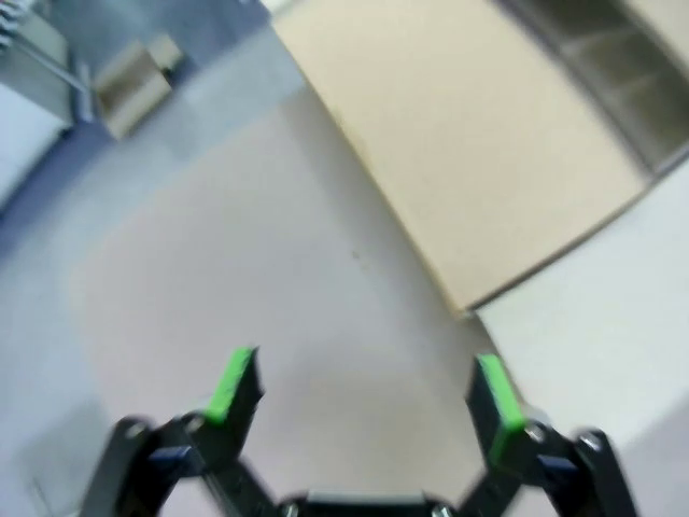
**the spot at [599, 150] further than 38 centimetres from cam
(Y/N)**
N

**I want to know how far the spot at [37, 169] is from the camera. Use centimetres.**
In camera coordinates, the spot at [37, 169] has a depth of 154.3 centimetres.

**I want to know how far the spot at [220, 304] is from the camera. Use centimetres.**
Looking through the camera, the spot at [220, 304] is about 34.7 centimetres away.

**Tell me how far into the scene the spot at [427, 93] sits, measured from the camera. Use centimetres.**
The depth of the spot at [427, 93] is 21.3 centimetres.

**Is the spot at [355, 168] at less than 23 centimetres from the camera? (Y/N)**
N

